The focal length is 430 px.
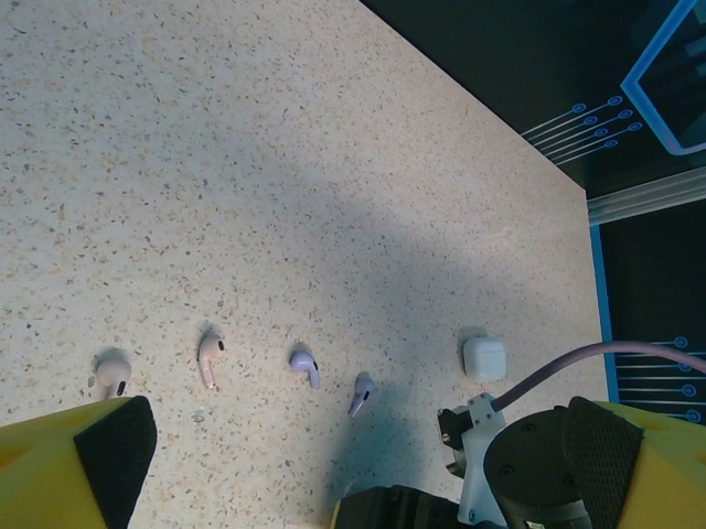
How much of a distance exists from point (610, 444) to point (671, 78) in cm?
62.2

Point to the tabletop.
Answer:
(277, 165)

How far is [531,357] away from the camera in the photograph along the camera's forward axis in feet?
1.75

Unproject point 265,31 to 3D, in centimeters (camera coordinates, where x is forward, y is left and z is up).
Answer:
(35.7, 7.3, 19.5)

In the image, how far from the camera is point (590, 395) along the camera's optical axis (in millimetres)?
622

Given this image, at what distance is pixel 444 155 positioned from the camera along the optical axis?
0.49 meters

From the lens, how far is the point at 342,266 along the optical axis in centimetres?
36.1

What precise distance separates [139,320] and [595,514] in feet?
0.79

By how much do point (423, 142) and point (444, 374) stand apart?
0.815 ft

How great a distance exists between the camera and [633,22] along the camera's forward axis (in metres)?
0.46

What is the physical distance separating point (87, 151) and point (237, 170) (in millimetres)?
96

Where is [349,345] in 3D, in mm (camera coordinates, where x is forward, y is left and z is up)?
(349, 3, -66)

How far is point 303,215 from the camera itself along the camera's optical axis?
345 mm

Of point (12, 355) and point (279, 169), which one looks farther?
point (279, 169)

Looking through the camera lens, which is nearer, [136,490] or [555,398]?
[136,490]

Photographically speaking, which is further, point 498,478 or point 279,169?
point 279,169

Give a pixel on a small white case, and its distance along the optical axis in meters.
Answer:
[484, 357], 0.432 meters

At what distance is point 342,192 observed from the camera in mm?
378

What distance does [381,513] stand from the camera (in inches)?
10.13
